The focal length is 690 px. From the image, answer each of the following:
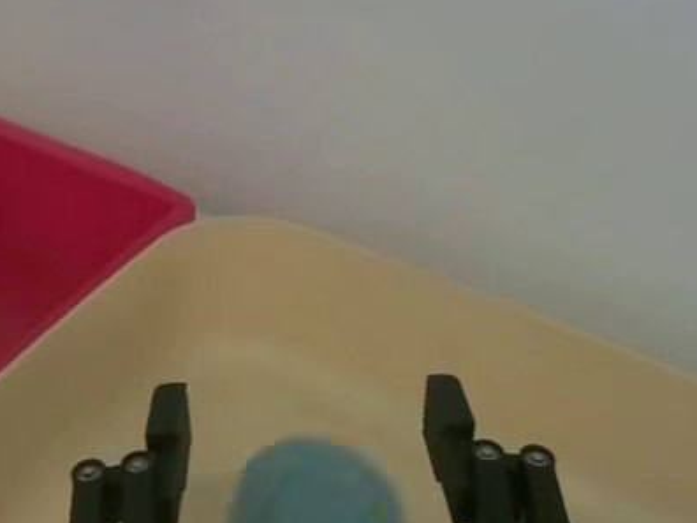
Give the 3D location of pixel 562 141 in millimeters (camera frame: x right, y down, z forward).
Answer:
(103, -58, 346)

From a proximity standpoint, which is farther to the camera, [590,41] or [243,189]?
[243,189]

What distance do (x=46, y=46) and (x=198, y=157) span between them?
11.5 centimetres

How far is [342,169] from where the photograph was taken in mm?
393

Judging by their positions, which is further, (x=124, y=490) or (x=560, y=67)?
(x=560, y=67)

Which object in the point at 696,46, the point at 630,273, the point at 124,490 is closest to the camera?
the point at 124,490

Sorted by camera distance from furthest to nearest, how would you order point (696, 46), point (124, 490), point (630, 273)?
point (630, 273) > point (696, 46) > point (124, 490)

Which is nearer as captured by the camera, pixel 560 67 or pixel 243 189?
pixel 560 67

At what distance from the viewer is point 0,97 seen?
17.43 inches

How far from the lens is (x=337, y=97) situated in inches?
14.78

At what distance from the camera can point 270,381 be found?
1.159 feet

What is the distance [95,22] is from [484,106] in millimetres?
225

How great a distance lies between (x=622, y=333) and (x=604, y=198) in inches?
3.16

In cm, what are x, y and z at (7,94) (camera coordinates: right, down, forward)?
(-22.8, -11.2, 43.9)

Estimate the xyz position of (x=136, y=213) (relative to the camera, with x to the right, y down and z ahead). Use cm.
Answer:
(-11.5, -2.6, 36.5)

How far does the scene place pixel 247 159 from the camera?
40.7 centimetres

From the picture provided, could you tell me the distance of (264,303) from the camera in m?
0.350

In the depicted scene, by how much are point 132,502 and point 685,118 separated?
11.39 inches

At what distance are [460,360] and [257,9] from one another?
207 millimetres

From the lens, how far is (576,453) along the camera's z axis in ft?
1.093

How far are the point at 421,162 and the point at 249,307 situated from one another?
0.396 ft

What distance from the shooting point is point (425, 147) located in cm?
37.3

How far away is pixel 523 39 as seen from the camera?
32.8cm
